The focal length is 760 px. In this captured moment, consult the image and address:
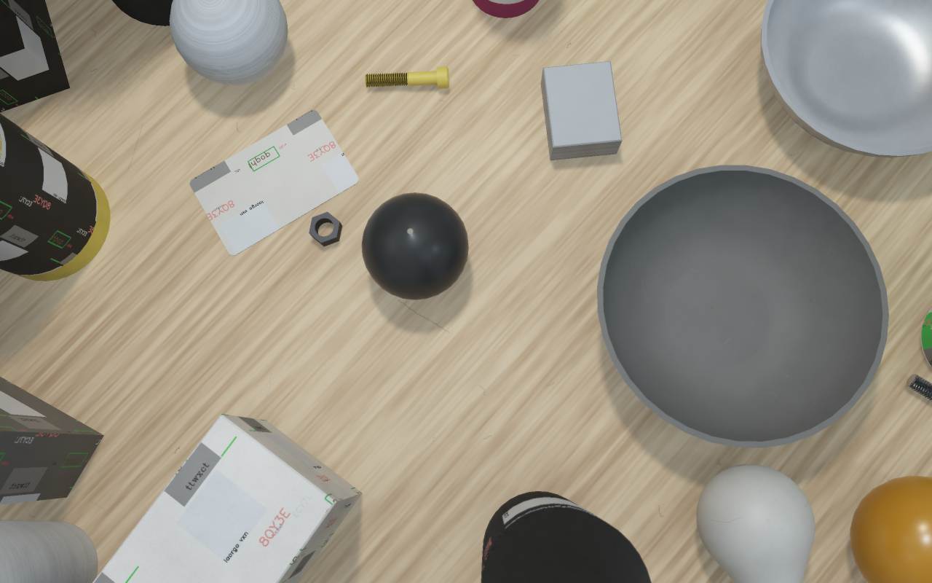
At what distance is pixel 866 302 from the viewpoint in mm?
384

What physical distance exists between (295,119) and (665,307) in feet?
0.79

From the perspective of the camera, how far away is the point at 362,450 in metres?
0.41

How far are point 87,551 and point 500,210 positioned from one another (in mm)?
285

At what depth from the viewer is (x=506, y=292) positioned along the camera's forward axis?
16.79 inches

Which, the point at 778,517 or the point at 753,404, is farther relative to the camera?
the point at 753,404

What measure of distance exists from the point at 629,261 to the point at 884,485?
0.541ft

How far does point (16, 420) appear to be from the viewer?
1.167 feet

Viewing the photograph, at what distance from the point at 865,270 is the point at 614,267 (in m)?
0.12

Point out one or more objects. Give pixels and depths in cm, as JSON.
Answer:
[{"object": "bowl", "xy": [743, 306], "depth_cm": 41.7}, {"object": "bolt", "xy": [410, 79], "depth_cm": 44.5}]

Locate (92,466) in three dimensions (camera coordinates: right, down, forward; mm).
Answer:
(-203, 95, 413)

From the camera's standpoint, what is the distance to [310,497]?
1.100 feet

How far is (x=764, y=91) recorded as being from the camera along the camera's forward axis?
0.45 meters

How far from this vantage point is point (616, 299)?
0.40m

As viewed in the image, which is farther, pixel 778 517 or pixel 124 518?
pixel 124 518

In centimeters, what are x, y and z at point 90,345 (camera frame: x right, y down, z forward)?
(-21.1, 3.0, 42.7)

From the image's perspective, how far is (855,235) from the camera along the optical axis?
382 millimetres

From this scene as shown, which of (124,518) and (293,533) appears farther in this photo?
(124,518)
